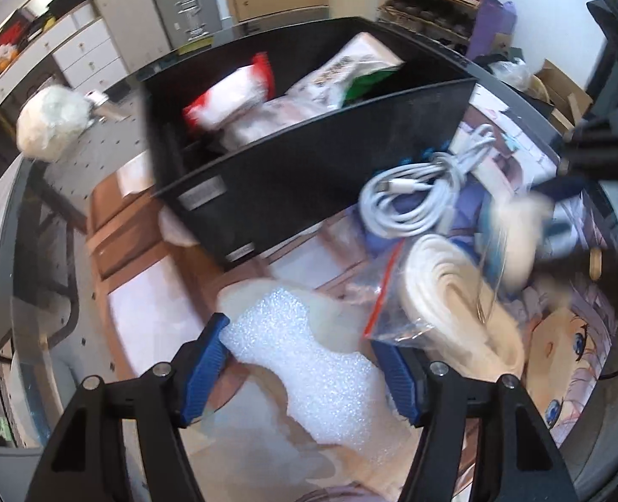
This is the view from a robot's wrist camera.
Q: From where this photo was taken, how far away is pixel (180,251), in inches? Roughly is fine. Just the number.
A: 6
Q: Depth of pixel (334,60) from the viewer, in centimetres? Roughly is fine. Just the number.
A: 16
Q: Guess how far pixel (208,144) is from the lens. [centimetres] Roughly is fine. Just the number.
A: 17
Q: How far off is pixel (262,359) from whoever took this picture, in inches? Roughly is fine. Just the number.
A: 4
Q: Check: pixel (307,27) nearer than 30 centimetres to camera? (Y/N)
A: Y.
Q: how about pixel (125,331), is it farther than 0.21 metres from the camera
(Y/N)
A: N.
